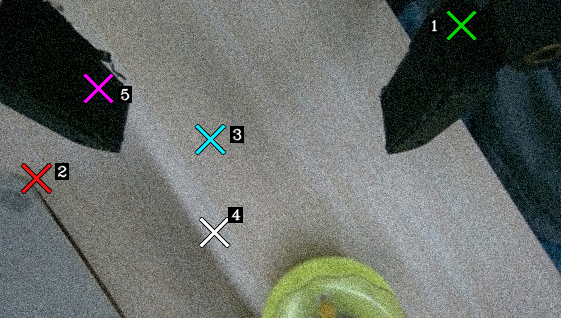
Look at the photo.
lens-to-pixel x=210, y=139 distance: 0.210 metres
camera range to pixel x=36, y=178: 0.207 metres
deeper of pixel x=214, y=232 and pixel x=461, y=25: Pixel x=214, y=232
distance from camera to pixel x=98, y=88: 0.081 metres
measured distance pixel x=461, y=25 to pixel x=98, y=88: 0.093 metres
